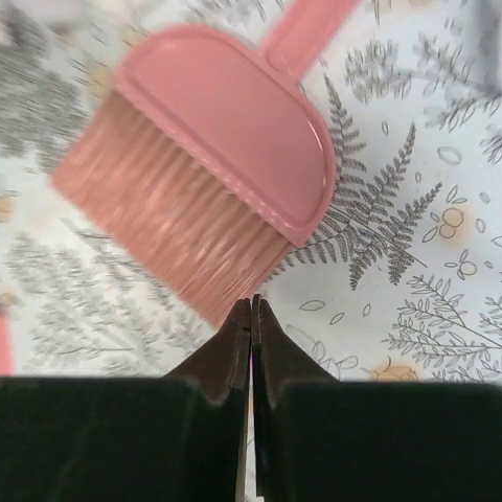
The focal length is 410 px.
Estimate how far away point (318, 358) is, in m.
0.210
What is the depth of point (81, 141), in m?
0.211
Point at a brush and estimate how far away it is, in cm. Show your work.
Position in the image: (201, 164)
Endpoints: (144, 39), (328, 202)
Size in the image = √((328 − 144)² + (202 − 39)²) = 246 px
True size ≈ 11.6 cm
Depth = focal length × true size ÷ size in the image = 410 × 11.6 ÷ 246 = 19.3 cm
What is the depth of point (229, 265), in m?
0.204
